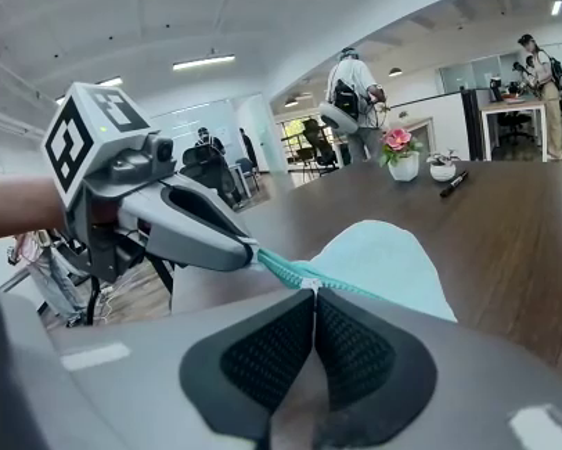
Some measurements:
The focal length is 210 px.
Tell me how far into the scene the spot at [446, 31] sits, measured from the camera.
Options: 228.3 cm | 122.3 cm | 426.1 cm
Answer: 228.3 cm
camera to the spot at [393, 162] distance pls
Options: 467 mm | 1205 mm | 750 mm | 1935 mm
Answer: 467 mm
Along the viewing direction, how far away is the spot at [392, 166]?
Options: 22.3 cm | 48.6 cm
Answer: 48.6 cm
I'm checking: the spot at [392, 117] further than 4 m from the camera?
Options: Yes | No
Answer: No
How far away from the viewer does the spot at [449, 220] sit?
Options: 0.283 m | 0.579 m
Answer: 0.283 m
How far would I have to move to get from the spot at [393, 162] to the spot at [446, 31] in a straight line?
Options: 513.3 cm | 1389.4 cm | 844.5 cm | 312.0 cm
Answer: 513.3 cm
